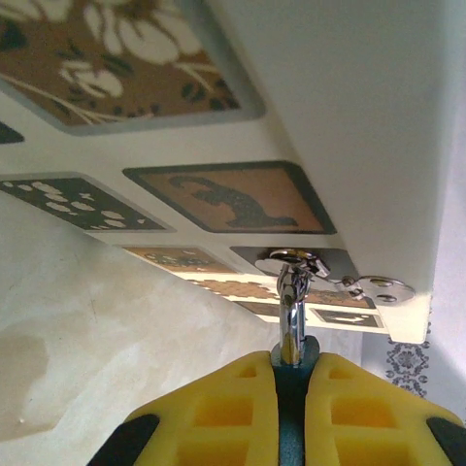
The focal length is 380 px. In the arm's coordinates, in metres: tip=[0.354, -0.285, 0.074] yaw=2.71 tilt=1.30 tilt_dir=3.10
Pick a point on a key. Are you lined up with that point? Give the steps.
Key: at (292, 326)
Where the gripper would land if lowered vertically: (104, 348)
Error right in the picture ≈ -0.006 m (measured parallel to the ground, though from here the point appears right of the landing spot)
Error up in the picture ≈ 0.015 m
Picture right, in the arm's axes = (cos(yaw), sin(yaw)) = (cos(2.71), sin(2.71)) = (-0.908, 0.418)
Picture up, in the arm's axes = (-sin(yaw), cos(yaw)) = (-0.418, -0.908)
Move = error right · picture right + error up · picture up = -0.006 · (-0.908, 0.418) + 0.015 · (-0.418, -0.908) = (-0.001, -0.016) m
New position = tip + move = (0.354, -0.285) + (-0.001, -0.016) = (0.353, -0.301) m
Length of the move = √((-0.001)² + (-0.016)²) = 0.016 m
Lined up (within 0.02 m)? 0.016 < 0.02, so yes
